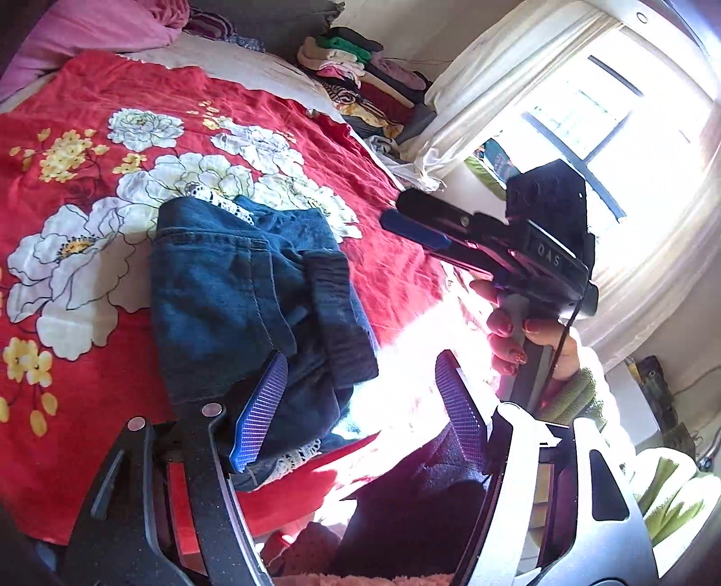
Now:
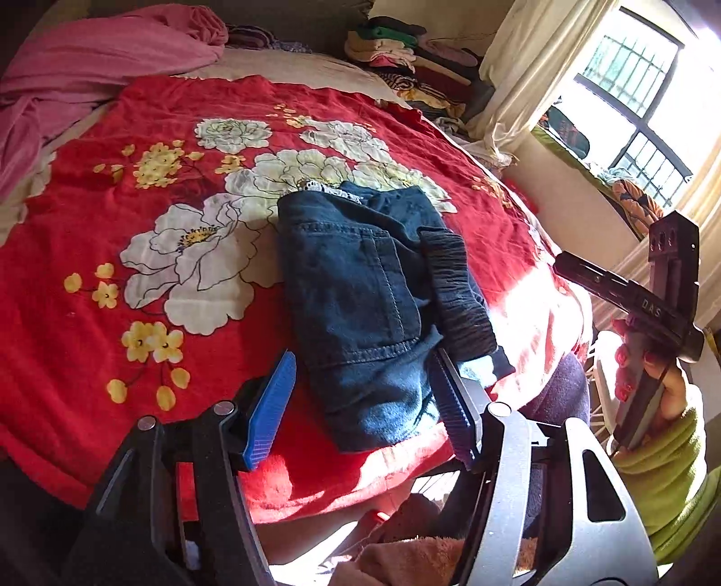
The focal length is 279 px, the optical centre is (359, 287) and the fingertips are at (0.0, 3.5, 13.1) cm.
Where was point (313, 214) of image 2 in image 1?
[186, 223]
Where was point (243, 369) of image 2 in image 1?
[104, 402]
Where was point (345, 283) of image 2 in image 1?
[213, 311]
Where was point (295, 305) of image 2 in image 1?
[159, 333]
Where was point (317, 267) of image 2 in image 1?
[185, 291]
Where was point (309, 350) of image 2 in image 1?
[172, 383]
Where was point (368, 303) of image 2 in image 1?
[236, 334]
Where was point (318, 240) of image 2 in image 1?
[187, 255]
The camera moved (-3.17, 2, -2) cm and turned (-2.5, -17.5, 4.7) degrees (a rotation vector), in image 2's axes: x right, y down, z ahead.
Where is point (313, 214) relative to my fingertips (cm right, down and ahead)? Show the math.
Same point in image 1: (186, 223)
Lens distortion: too large to triangulate
Depth by eye ≈ 20.0 cm
Right of the camera ≈ -3.4 cm
Down from the camera ≈ -5.5 cm
From the fingertips = (right, down, depth) − fingertips = (-3.4, -5.5, 20.0) − (0.0, 3.5, 13.1) = (-3.4, -9.0, 6.9) cm
Between the fingers? no
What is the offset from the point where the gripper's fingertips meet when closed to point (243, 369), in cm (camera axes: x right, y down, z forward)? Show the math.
Same point in image 1: (104, 402)
Lens distortion: too large to triangulate
Depth by eye ≈ 16.0 cm
Right of the camera ≈ -7.4 cm
Down from the camera ≈ 5.2 cm
From the fingertips = (right, down, depth) − fingertips = (-7.4, 5.2, 16.0) − (0.0, 3.5, 13.1) = (-7.4, 1.7, 2.9) cm
Between the fingers? no
